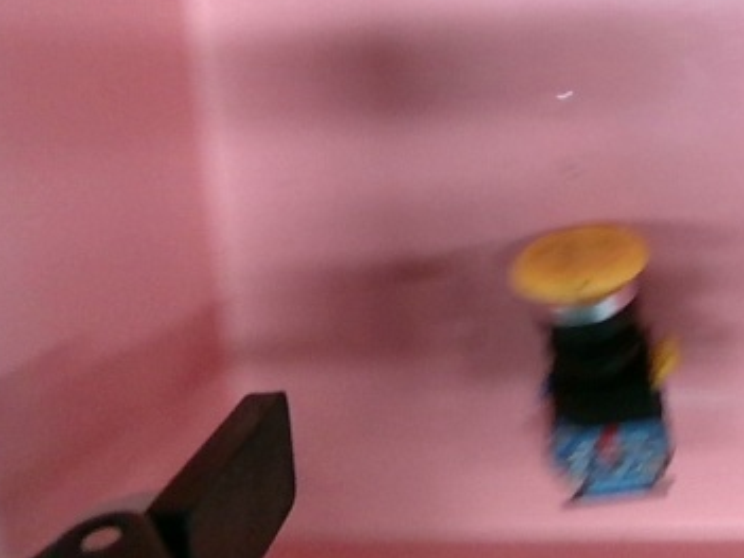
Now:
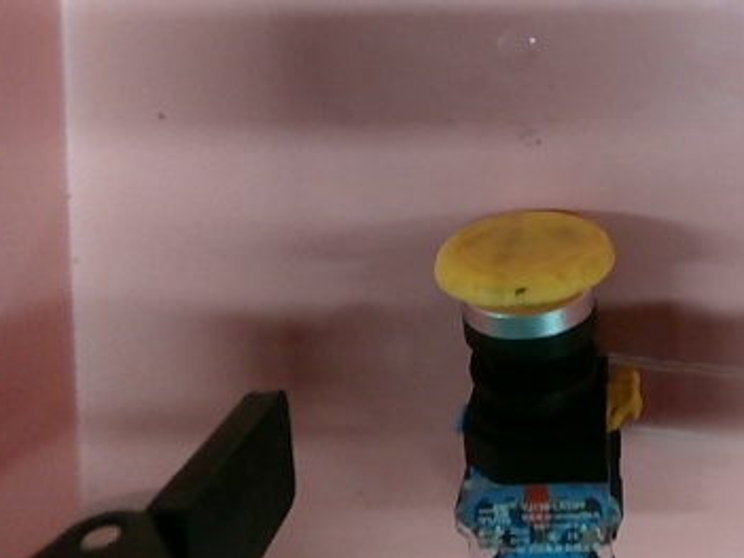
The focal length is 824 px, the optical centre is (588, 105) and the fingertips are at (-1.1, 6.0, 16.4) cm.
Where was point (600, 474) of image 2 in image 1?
[651, 421]
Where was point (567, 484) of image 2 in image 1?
[627, 431]
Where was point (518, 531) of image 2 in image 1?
[596, 463]
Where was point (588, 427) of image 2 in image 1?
[640, 380]
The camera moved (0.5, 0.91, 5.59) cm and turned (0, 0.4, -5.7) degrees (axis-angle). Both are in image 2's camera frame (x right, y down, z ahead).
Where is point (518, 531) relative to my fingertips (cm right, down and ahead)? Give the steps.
In image 1: (596, 463)
Lens distortion: small
Corrected for the turn = (596, 463) rotated by (0, -0.4, 5.7) degrees = (555, 462)
Parallax in y = 462 − 531 = -69 px
Pixels from centre = 462 − 105 = 357 px
Depth = (focal length × move down − pixels from centre × move ahead) / parallax = (824 × 0.91 − 357 × 5.59) / (-69) = (749.84 − 1995.63) / (-69) = -1245.79 / (-69) = 18.1 cm
Right of the camera ≈ -1.6 cm
Down from the camera ≈ 9.5 cm
Offset = (right, down, depth) − fingertips = (-1.6, 9.5, 18.1) − (-1.1, 6.0, 16.4) = (-0.5, 3.5, 1.7) cm
Between the fingers? no
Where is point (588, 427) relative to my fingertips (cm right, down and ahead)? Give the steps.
In image 1: (640, 380)
Lens distortion: small
Corrected for the turn = (640, 380) rotated by (0, -0.4, 5.7) degrees = (607, 383)
Parallax in y = 383 − 427 = -44 px
Pixels from centre = 383 − 105 = 278 px
Depth = (focal length × move down − pixels from centre × move ahead) / parallax = (824 × 0.91 − 278 × 5.59) / (-44) = (749.84 − 1554.02) / (-44) = -804.18 / (-44) = 18.3 cm
Right of the camera = (x − centre x) × depth / focal length = (588 − 588) × 18.3 / 824 = 0.0 cm
Down from the camera = (y − centre y) × depth / focal length = (427 − 105) × 18.3 / 824 = 7.2 cm
Offset = (right, down, depth) − fingertips = (0.0, 7.2, 18.3) − (-1.1, 6.0, 16.4) = (1.1, 1.2, 1.9) cm
Between the fingers? no
